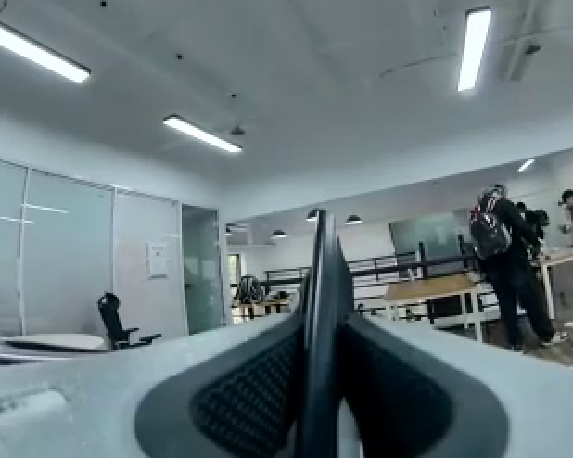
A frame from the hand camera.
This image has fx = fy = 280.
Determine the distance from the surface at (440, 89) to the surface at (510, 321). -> About 130.5in, straight-line.
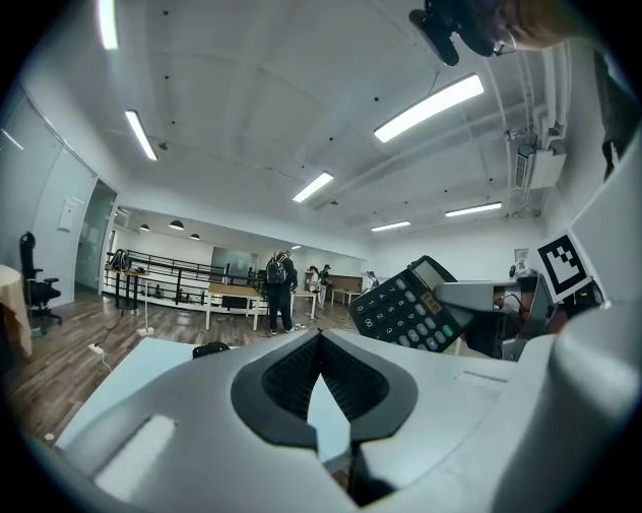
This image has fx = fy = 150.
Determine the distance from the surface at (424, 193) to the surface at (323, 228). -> About 120.2in, straight-line.
